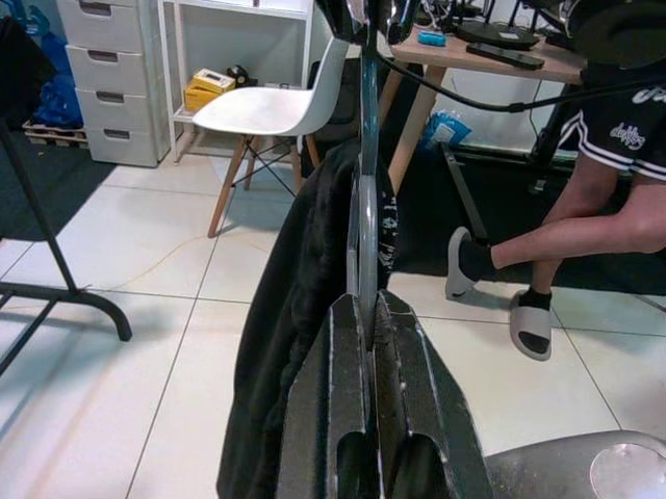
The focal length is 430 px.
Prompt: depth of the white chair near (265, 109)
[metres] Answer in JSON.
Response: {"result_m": 1.335}

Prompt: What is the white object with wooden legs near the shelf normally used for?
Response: It is a chair, normally used for sitting on.

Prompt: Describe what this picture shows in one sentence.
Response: A gripper is in front of a hanging black cloth in a room with a white tiled floor, a white chair, drawers, a desk and a person's legs on the right.

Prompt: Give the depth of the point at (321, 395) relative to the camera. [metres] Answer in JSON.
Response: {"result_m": 0.070}

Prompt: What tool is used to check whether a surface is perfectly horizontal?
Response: A spirit level

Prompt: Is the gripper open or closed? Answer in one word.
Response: Closed

